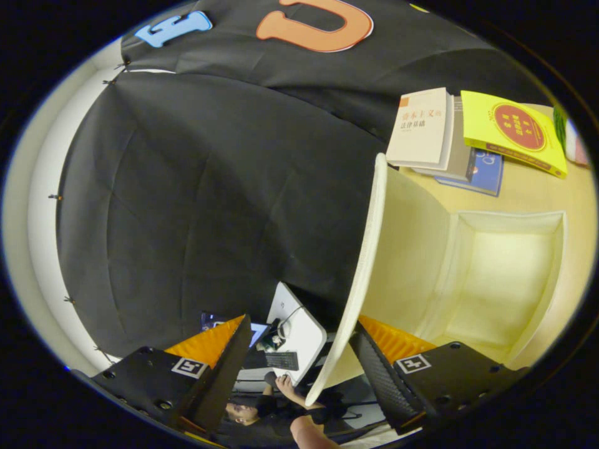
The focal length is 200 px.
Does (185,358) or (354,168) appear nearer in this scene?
(185,358)

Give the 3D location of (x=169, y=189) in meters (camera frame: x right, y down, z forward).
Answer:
(-0.477, -0.152, 0.615)

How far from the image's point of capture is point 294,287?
3.070ft

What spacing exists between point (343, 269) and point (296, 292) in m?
0.277

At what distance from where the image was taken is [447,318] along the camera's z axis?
0.774 feet

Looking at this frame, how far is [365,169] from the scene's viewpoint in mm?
871

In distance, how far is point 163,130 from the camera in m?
0.536

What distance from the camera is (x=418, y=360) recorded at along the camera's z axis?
58 millimetres

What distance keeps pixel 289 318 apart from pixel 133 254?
76.0 cm

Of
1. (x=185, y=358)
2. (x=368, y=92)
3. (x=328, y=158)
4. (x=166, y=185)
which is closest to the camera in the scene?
(x=185, y=358)

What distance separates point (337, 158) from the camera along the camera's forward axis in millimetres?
806

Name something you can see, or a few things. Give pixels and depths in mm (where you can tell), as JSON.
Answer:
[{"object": "keyboard", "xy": [279, 360], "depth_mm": 753}, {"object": "storage box lid", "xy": [362, 268]}, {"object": "yellow book", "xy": [511, 131]}, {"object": "cream storage box", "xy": [552, 274]}, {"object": "cream book", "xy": [421, 128], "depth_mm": 368}, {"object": "pale wall strip", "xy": [37, 206]}]

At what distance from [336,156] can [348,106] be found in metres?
0.256

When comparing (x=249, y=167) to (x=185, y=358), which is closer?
(x=185, y=358)

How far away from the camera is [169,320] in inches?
27.71

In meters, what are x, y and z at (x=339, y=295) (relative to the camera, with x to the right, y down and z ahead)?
(0.224, 0.452, 1.043)

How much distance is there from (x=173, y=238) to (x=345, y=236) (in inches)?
29.71

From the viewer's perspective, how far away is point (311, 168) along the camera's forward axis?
784mm
